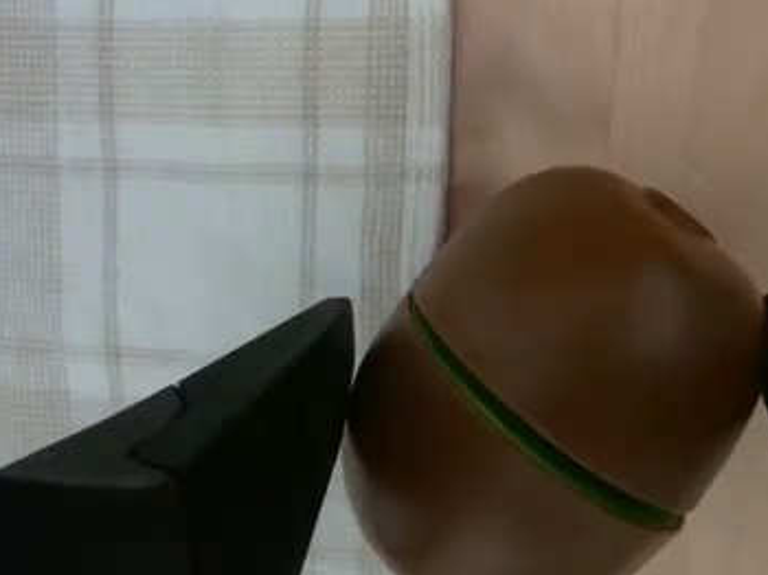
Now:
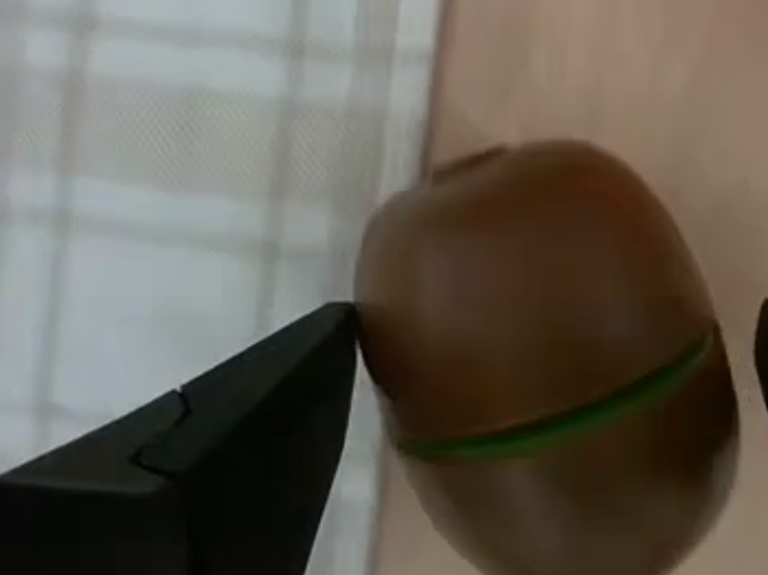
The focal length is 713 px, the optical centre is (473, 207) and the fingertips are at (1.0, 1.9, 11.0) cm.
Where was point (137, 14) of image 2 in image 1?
out of view
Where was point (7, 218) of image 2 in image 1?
[60, 171]
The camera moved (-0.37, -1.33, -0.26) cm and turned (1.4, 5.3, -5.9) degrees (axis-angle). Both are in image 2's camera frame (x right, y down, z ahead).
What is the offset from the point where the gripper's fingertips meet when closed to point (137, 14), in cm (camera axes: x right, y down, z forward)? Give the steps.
In image 1: out of view, so can't triangulate
Depth ≈ 11.7 cm
Right of the camera = (x − centre x) × depth ÷ focal length = (137 − 473) × 11.7 ÷ 713 = -5.5 cm
Down from the camera = (y − centre y) × depth ÷ focal length = (14 − 207) × 11.7 ÷ 713 = -3.2 cm
From the fingertips = (right, down, depth) − fingertips = (-5.5, -3.2, 11.7) − (1.0, 1.9, 11.0) = (-6.5, -5.1, 0.7) cm
Would closing now pinch that exact spot? no
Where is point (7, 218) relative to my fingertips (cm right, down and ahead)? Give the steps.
In image 1: (60, 171)
Lens distortion: small
Without the rotation = (60, 171) rotated by (-1.4, -5.3, 5.9) degrees = (-27, 139)
Shift in y = 139 − 218 = -79 px
Pixels from centre = 139 − 207 = -68 px
Depth = (focal length × move down − pixels from centre × move ahead) ÷ shift = (713 × (-1.33) − (-68) × (-0.26)) ÷ (-79) = (-948.29 − 17.68) ÷ (-79) = -965.97 ÷ (-79) = 12.2 cm
Right of the camera = (x − centre x) × depth ÷ focal length = (7 − 473) × 12.2 ÷ 713 = -8.0 cm
Down from the camera = (y − centre y) × depth ÷ focal length = (218 − 207) × 12.2 ÷ 713 = 0.2 cm
From the fingertips = (right, down, depth) − fingertips = (-8.0, 0.2, 12.2) − (1.0, 1.9, 11.0) = (-9.0, -1.7, 1.2) cm
Would closing now pinch that exact spot? no
